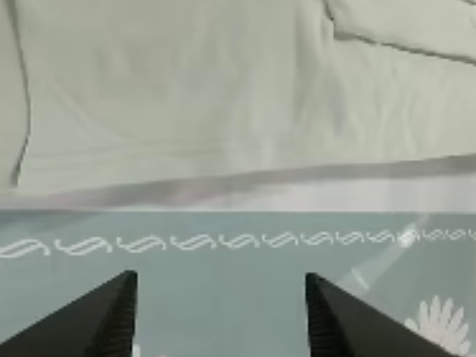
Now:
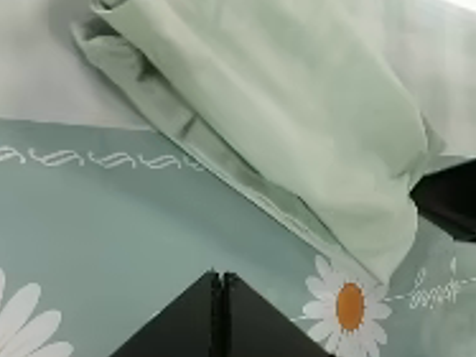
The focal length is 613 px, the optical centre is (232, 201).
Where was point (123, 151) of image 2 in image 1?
[249, 233]
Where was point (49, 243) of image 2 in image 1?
[179, 321]
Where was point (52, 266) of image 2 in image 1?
[180, 341]
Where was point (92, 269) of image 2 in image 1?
[213, 341]
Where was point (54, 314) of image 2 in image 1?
out of view
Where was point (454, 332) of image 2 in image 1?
out of view
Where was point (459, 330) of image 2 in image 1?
out of view
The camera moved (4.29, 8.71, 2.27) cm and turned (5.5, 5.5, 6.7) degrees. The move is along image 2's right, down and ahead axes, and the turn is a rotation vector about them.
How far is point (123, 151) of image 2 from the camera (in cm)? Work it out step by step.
In image 1: (249, 233)
Lens distortion: small
With the camera's turn undone = (249, 233) rotated by (-5.5, -5.5, -6.7) degrees = (197, 294)
Disparity in y = 294 - 151 = 143 px
Pixels from centre = 294 - 201 = 93 px
Depth = (focal length * move down - pixels from centre * move ahead) / disparity = (613 * 8.71 - 93 * 2.27) / 143 = (5339.23 - 211.11) / 143 = 5128.12 / 143 = 35.9 cm
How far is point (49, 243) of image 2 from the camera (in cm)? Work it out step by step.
In image 1: (179, 321)
Lens distortion: small
With the camera's turn undone = (179, 321) rotated by (-5.5, -5.5, -6.7) degrees = (136, 394)
Disparity in y = 394 - 243 = 151 px
Pixels from centre = 394 - 201 = 193 px
Depth = (focal length * move down - pixels from centre * move ahead) / disparity = (613 * 8.71 - 193 * 2.27) / 151 = (5339.23 - 438.11) / 151 = 4901.12 / 151 = 32.5 cm
